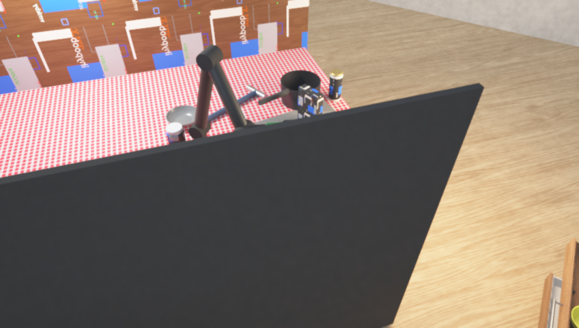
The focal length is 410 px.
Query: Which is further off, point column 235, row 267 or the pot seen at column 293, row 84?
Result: pot seen at column 293, row 84
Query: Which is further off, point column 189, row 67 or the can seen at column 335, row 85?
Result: point column 189, row 67
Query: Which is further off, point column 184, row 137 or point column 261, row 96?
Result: point column 261, row 96
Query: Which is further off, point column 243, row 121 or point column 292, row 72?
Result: point column 292, row 72
